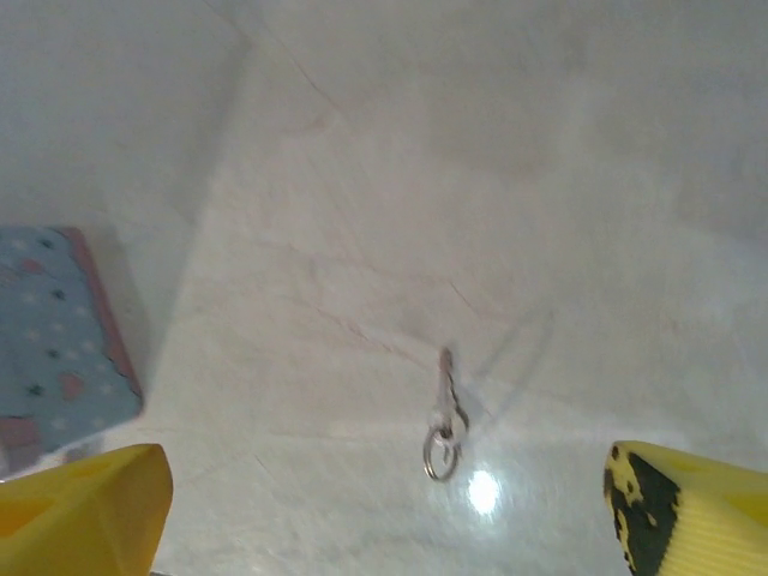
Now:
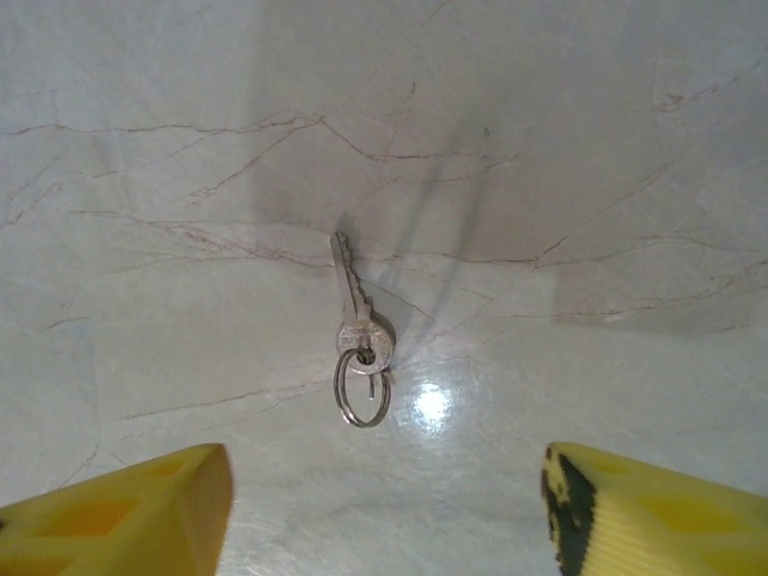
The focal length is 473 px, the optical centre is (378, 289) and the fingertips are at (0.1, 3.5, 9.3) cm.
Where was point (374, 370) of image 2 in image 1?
[449, 444]
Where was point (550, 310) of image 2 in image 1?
[575, 432]
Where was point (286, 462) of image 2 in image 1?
[373, 493]
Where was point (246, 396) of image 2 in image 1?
[358, 439]
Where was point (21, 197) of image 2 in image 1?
[252, 279]
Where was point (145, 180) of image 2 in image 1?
[333, 290]
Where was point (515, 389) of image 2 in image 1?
[544, 482]
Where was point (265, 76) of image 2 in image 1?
[422, 250]
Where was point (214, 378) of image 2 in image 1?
[340, 422]
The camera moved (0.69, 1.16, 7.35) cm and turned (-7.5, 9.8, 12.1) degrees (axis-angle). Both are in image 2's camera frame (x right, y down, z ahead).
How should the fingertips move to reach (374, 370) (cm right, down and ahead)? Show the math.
Match in image 1: (449, 444)
Lens distortion: small, but the parallax is too slight for a reliable depth
Depth ≈ 13.4 cm
Right of the camera = (x - centre x) · depth / focal length = (374 - 378) · 13.4 / 473 = -0.1 cm
Down from the camera = (y - centre y) · depth / focal length = (370 - 289) · 13.4 / 473 = 2.3 cm
Offset = (right, down, depth) - fingertips = (-0.1, 2.3, 13.4) - (0.1, 3.5, 9.3) = (-0.2, -1.2, 4.1) cm
Between the fingers? no
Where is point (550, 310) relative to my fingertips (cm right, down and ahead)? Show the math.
Match in image 1: (575, 432)
Lens distortion: small
With the camera's turn undone = (575, 432) rotated by (7.5, -9.8, -12.1) degrees = (499, 329)
Parallax in x = 499 - 550 = -51 px
Pixels from centre = 499 - 378 = 121 px
Depth = (focal length · move right - pixels from centre · move ahead) / parallax = (473 · 0.69 - 121 · 7.35) / (-51) = (326.37 - 889.35) / (-51) = -562.98 / (-51) = 11.0 cm
Right of the camera = (x - centre x) · depth / focal length = (550 - 378) · 11.0 / 473 = 4.0 cm
Down from the camera = (y - centre y) · depth / focal length = (310 - 289) · 11.0 / 473 = 0.5 cm
Offset = (right, down, depth) - fingertips = (4.0, 0.5, 11.0) - (0.1, 3.5, 9.3) = (3.9, -3.0, 1.7) cm
Between the fingers? no
